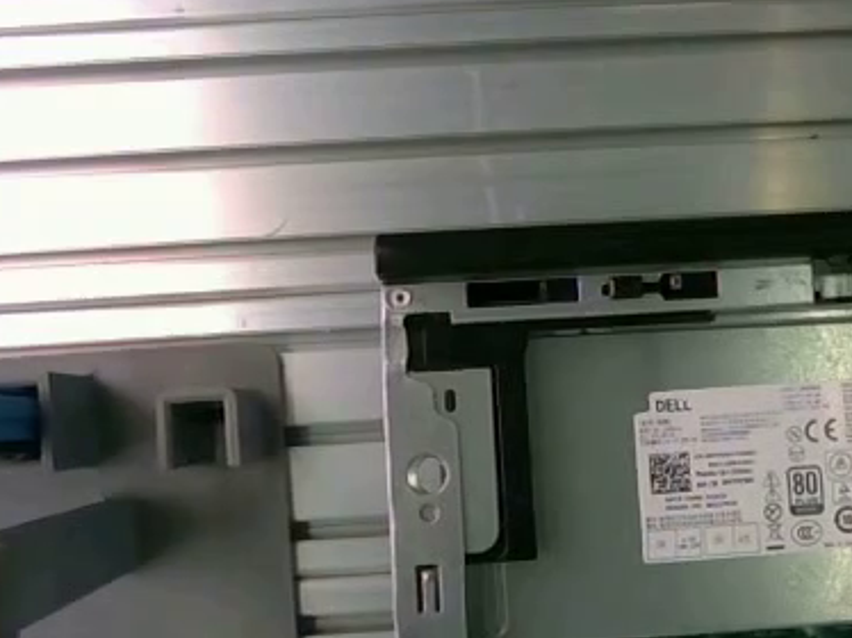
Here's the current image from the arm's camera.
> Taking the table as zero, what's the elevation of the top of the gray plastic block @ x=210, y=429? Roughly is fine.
about 5 cm
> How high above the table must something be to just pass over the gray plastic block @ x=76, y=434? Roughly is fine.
about 4 cm
